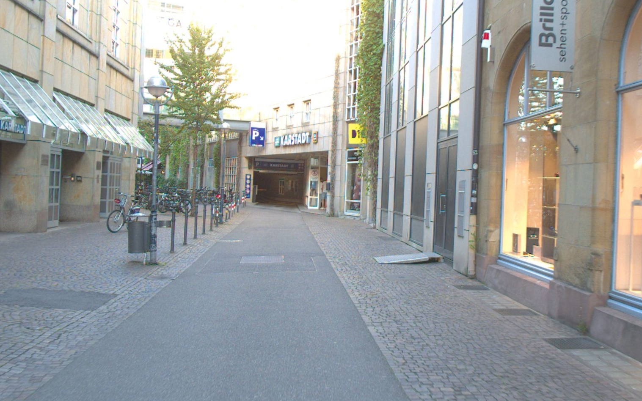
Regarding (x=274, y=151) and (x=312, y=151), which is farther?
(x=274, y=151)

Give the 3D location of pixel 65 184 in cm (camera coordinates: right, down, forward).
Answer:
(-875, -53, 2346)

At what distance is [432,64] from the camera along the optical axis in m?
15.5

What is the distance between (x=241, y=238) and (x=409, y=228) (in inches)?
198

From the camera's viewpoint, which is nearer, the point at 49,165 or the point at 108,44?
the point at 49,165

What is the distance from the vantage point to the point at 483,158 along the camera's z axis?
1170 centimetres

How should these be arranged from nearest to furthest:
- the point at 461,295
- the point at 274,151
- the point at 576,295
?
the point at 576,295
the point at 461,295
the point at 274,151

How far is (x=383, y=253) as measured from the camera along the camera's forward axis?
618 inches

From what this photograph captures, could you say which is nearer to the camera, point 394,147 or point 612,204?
point 612,204

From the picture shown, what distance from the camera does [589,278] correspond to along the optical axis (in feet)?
24.5

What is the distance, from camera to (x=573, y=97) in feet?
26.2

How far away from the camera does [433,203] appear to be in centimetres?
1487

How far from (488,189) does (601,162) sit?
4047 millimetres

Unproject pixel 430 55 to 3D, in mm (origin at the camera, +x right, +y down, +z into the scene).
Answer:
(2529, -3203, 15673)

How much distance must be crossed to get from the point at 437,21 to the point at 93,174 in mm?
13712

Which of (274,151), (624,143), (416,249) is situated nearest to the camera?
(624,143)

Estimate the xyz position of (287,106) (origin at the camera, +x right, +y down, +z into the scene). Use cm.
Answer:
(-203, -542, 4108)

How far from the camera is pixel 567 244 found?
8.04 m

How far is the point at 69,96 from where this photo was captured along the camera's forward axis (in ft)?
68.5

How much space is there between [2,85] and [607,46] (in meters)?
13.8

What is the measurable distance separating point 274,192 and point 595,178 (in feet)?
164

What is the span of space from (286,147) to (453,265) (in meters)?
28.6

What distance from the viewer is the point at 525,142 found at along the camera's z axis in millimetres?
11204
